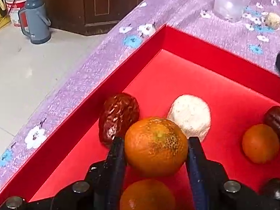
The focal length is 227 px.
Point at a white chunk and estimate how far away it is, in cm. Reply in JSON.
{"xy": [189, 116], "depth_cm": 16.1}
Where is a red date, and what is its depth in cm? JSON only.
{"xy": [117, 117], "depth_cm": 15.6}
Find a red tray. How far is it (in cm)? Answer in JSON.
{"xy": [120, 79], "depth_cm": 19.2}
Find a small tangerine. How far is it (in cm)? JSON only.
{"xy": [260, 143], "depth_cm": 16.3}
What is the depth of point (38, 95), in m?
1.140
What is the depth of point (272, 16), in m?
0.365
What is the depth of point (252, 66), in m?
0.220
